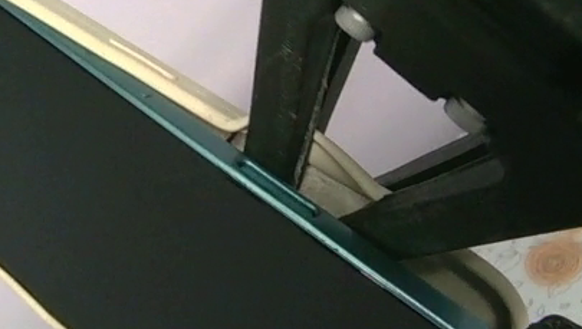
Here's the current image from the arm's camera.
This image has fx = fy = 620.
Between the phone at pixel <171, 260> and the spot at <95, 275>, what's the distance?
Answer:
about 2.5 cm
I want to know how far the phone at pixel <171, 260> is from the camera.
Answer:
about 13.4 cm
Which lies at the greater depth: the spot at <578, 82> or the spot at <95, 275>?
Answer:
the spot at <95, 275>
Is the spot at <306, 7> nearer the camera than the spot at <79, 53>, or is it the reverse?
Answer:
the spot at <306, 7>
